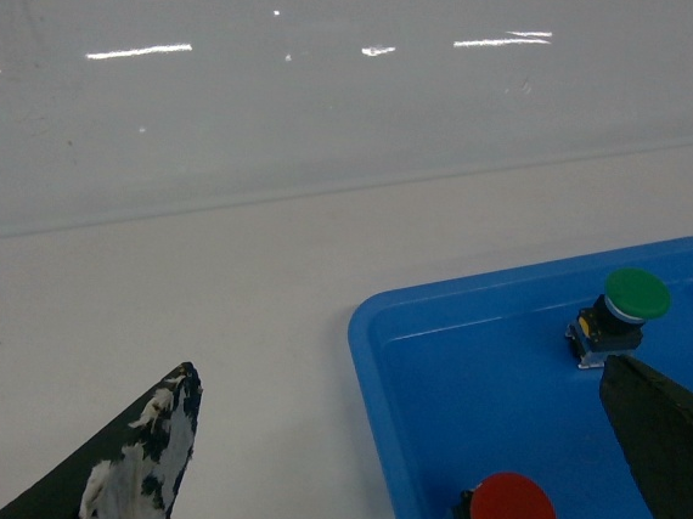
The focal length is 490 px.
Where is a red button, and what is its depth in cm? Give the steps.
Pixel: (512, 513)
Edges: (471, 509), (553, 509)
Size in pixels = 553 − 471 = 82 px
Physical size ≈ 3.7 cm
Depth = focal length × physical size / size in pixels = 490 × 3.7 / 82 = 22.1 cm
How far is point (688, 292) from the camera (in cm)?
39.8
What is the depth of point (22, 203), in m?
0.426
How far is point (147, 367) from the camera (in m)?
0.342
